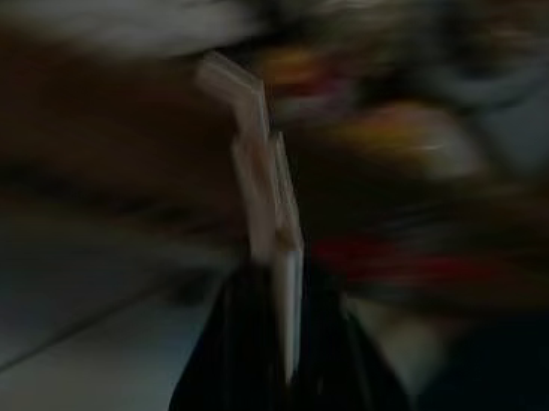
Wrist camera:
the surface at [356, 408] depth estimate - 3 in
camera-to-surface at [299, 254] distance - 4 in
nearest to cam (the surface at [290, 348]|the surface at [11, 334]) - the surface at [290, 348]
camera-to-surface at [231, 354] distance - 3 in
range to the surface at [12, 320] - 32 in
